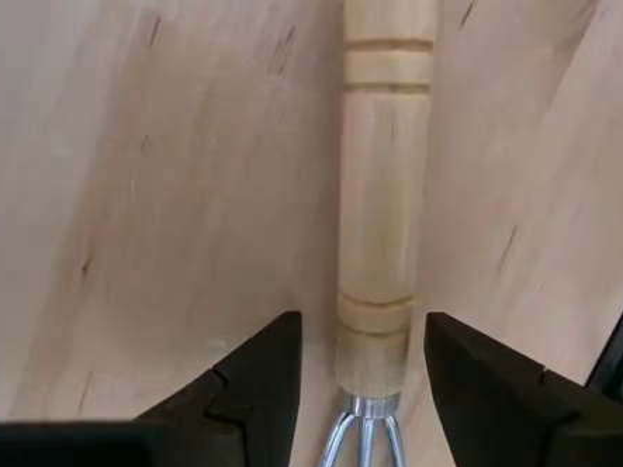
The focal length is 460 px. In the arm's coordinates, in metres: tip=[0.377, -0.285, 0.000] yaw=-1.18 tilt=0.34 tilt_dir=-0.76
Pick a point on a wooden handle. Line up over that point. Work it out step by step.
Wooden handle: pixel (391, 26)
Going straight down, the gripper lands at: (366, 336)
Gap right in the picture: about -0.002 m
Gap up in the picture: about 0.065 m
Picture right, in the arm's axes = (cos(yaw), sin(yaw)) = (cos(-1.18), sin(-1.18)) = (0.381, -0.925)
Picture up, in the arm's axes = (-sin(yaw), cos(yaw)) = (0.925, 0.381)
Move = gap right * picture right + gap up * picture up = -0.002 * (0.381, -0.925) + 0.065 * (0.925, 0.381) = (0.059, 0.027) m
Goal = tip + move = (0.377, -0.285) + (0.059, 0.027) = (0.436, -0.258) m
Distance to move = sqrt(0.059^2 + 0.027^2) = 0.065 m
Already lined up (within 0.02 m)? 0.065 >= 0.02, so no
